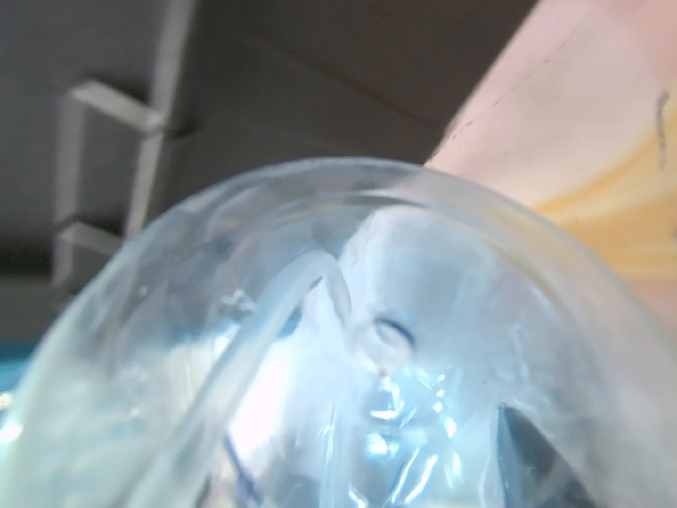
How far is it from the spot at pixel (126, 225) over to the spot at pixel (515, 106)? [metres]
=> 0.122 metres.
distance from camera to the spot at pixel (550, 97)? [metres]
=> 0.097 metres.
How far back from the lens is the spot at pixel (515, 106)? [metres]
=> 0.105 metres.
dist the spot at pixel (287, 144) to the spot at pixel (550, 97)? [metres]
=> 0.084 metres.
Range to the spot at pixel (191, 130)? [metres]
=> 0.065 metres.
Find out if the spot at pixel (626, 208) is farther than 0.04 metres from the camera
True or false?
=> True.
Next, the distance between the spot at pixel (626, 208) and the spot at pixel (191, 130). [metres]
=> 0.110 metres.
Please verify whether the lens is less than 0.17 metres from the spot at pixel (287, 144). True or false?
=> True.
